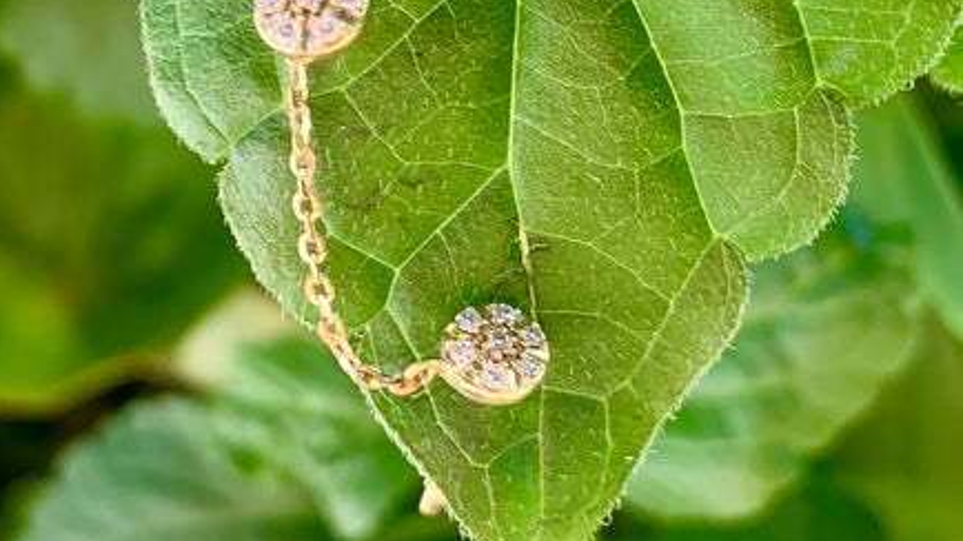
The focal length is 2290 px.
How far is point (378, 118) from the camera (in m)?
0.095
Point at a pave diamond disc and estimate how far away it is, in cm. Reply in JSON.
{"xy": [311, 5], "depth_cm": 9.0}
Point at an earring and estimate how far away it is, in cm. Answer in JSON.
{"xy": [311, 34], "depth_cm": 9.0}
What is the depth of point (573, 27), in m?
0.093
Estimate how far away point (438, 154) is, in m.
0.094
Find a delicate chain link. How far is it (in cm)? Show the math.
Location: (318, 258)
Edges: (291, 58), (376, 391)
Size in the image = √((376 - 291)² + (391 - 58)²) = 344 px
Actual size ≈ 1.4 cm
Depth = focal length × actual size / size in the image = 2290 × 1.4 / 344 = 9.3 cm
